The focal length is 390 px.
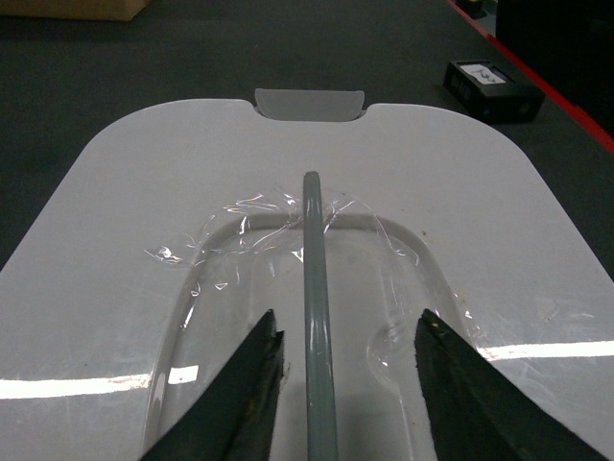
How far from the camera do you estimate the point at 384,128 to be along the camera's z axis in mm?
196

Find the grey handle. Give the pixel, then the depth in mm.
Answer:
[317, 327], 93 mm

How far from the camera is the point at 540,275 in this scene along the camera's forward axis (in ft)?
0.492

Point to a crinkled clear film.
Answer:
(250, 216)

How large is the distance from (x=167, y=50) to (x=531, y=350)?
79.1 cm

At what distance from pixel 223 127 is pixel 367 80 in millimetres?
543

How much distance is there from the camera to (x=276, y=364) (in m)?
0.088

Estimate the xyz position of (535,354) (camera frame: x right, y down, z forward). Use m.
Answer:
(0.072, 0.038, 0.126)

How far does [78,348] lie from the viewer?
0.123 metres

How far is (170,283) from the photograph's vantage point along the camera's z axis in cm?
14.6

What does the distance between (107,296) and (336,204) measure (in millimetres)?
102

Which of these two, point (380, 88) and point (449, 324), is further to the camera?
point (380, 88)

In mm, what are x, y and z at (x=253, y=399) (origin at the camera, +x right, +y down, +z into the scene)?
(-12, 29, 71)

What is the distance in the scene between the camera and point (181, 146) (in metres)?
0.188

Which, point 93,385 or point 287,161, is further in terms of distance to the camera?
point 287,161

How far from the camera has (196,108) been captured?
192mm

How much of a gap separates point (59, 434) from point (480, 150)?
22.0cm

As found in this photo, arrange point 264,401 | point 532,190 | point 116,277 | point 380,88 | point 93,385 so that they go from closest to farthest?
point 264,401
point 93,385
point 116,277
point 532,190
point 380,88

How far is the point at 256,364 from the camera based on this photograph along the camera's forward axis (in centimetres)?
7.8
